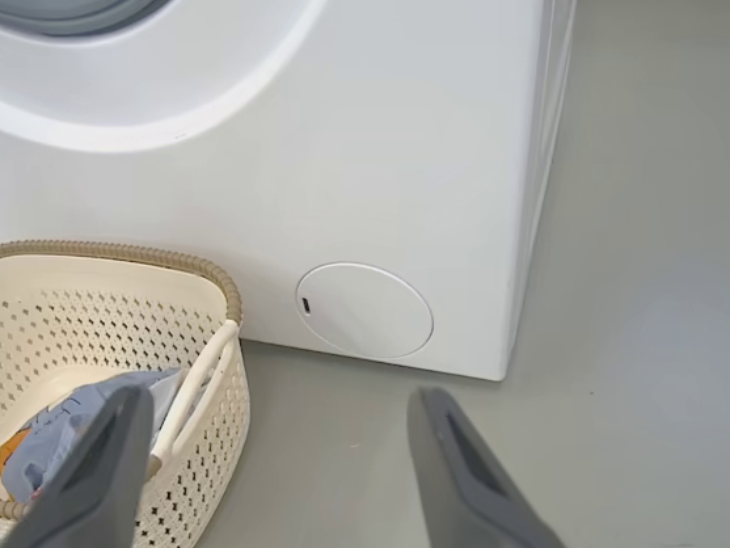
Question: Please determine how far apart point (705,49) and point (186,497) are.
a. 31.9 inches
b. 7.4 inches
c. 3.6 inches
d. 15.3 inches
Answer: a.

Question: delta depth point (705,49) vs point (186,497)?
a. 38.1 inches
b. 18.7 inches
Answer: b.

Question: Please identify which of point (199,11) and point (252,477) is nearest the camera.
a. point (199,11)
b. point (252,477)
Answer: a.

